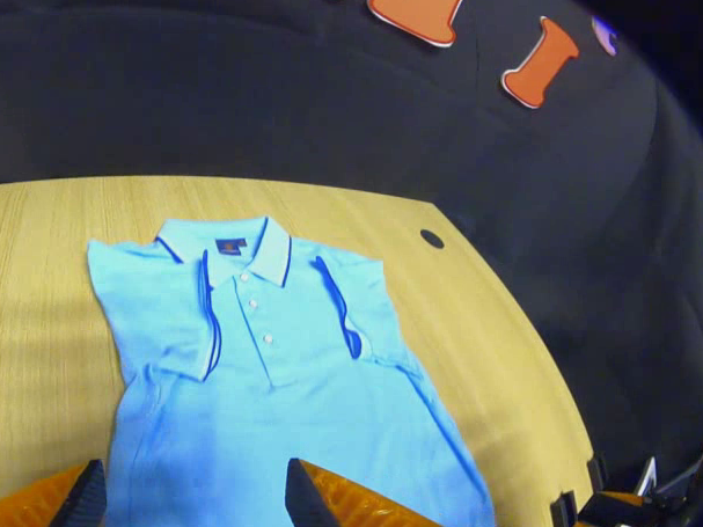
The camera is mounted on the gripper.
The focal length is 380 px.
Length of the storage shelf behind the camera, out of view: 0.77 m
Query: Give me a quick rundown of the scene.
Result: A light blue short-sleeved polo is laid out on a light wood-look table with its sleeves folded inward. Black fabric hangs behind the table, with some orange shapes on it near the top right. Black and orange gripper parts poke in along the bottom edge.
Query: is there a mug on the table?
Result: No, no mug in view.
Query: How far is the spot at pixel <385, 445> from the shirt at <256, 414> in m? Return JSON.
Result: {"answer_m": 0.138}
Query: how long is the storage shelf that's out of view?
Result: 0.77 m
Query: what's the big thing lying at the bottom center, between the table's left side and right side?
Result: a light blue polo shirt
